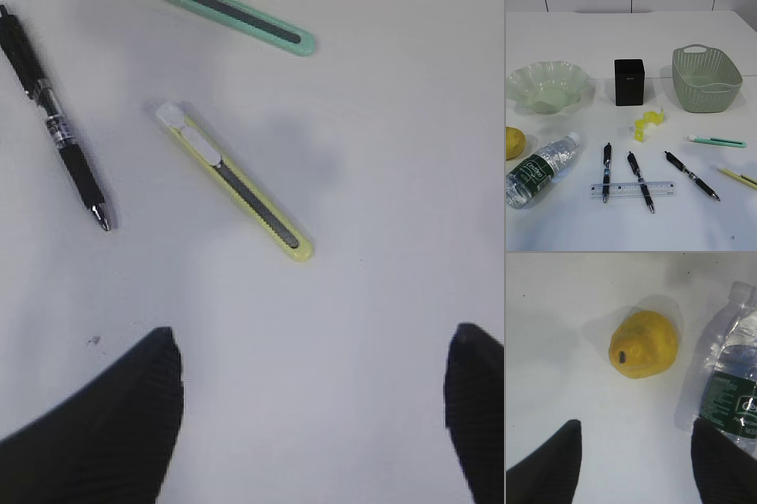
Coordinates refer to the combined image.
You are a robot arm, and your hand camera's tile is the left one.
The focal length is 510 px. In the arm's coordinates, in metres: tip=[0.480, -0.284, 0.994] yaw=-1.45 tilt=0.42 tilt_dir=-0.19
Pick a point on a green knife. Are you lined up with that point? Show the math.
Green knife: pixel (252, 24)
Spot straight below the gripper: (262, 262)
Offset right in the picture ~ -0.004 m
Offset up in the picture ~ 0.150 m
Picture right, in the arm's axes = (cos(yaw), sin(yaw)) = (cos(-1.45), sin(-1.45)) = (0.121, -0.993)
Picture up, in the arm's axes = (-sin(yaw), cos(yaw)) = (0.993, 0.121)
Move = offset right * picture right + offset up * picture up = -0.004 * (0.121, -0.993) + 0.150 * (0.993, 0.121) = (0.148, 0.022) m
Target = tip + move = (0.480, -0.284) + (0.148, 0.022) = (0.628, -0.262) m
Distance to move = sqrt(0.148**2 + 0.022**2) = 0.150 m
Lined up (within 0.02 m)? 0.150 >= 0.02, so no
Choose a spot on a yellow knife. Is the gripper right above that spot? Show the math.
Yellow knife: pixel (237, 182)
Spot straight below the gripper: (262, 262)
Offset right in the picture ~ -0.015 m
Offset up in the picture ~ 0.050 m
Picture right, in the arm's axes = (cos(yaw), sin(yaw)) = (cos(-1.45), sin(-1.45)) = (0.121, -0.993)
Picture up, in the arm's axes = (-sin(yaw), cos(yaw)) = (0.993, 0.121)
Move = offset right * picture right + offset up * picture up = -0.015 * (0.121, -0.993) + 0.050 * (0.993, 0.121) = (0.048, 0.021) m
Target = tip + move = (0.480, -0.284) + (0.048, 0.021) = (0.528, -0.263) m
Distance to move = sqrt(0.048**2 + 0.021**2) = 0.052 m
Lined up (within 0.02 m)? 0.052 >= 0.02, so no
